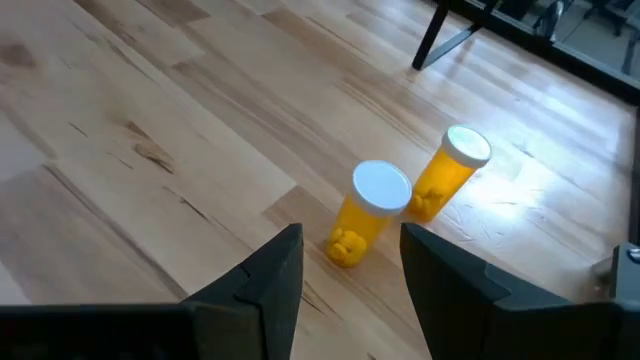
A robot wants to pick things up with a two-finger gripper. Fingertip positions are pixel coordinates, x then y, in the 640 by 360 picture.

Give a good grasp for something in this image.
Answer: [[318, 195], [404, 247]]

